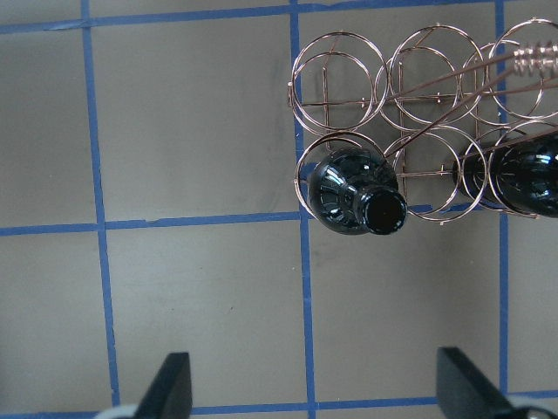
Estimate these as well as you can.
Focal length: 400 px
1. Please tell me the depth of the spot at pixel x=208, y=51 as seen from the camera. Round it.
47 centimeters
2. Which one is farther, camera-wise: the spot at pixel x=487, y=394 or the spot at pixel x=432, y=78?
The spot at pixel x=432, y=78
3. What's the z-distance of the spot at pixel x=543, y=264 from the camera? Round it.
49 centimeters
